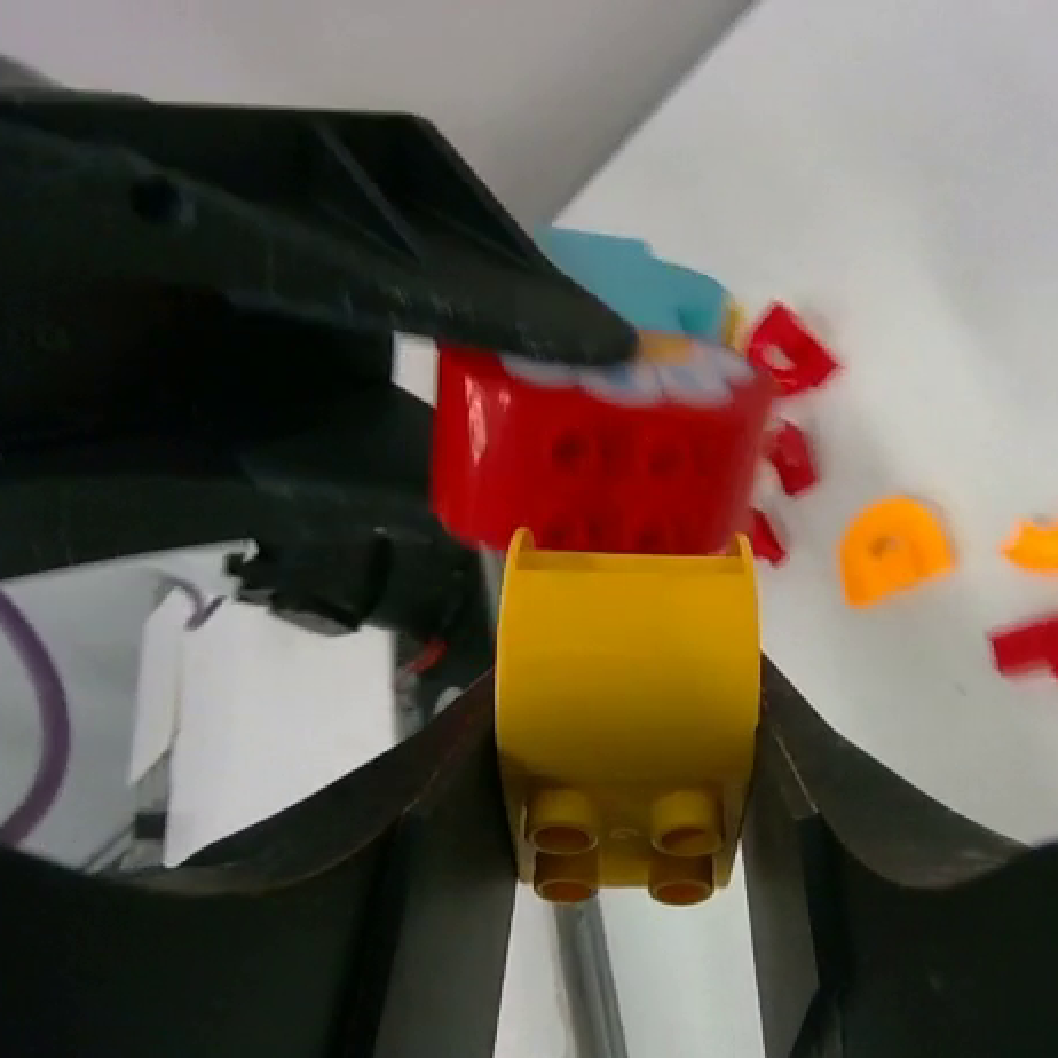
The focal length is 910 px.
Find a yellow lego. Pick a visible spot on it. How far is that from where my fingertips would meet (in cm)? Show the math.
Where the fingertips would meet: at (634, 673), depth ≈ 14.9 cm
Yellow lego: at (628, 651), depth ≈ 11.4 cm
Ahead = object depth − fingertip depth = 11.4 − 14.9 = -3.5 cm
Right of the fingertips ≈ 0.0 cm
Down from the fingertips ≈ -0.7 cm
Total distance = √(ahead² + right² + down²) = √((-3.5)² + 0.0² + (-0.7)²) = 3.6 cm
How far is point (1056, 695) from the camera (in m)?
0.325
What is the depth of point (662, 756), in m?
0.098
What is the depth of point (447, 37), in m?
0.623
